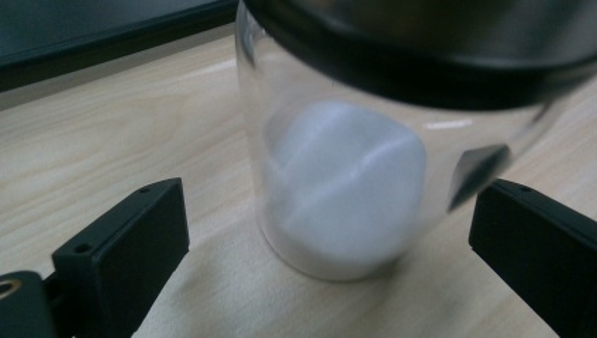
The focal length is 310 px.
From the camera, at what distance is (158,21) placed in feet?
0.566

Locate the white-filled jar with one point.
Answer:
(345, 190)
